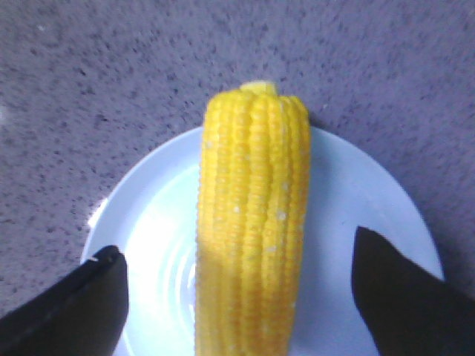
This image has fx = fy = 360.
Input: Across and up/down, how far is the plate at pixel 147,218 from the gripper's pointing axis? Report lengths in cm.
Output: Go 5.4 centimetres left and 3.0 centimetres down.
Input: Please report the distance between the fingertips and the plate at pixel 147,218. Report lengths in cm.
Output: 10.9 centimetres in a straight line.
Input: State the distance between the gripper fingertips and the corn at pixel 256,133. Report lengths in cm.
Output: Distance is 6.1 centimetres.
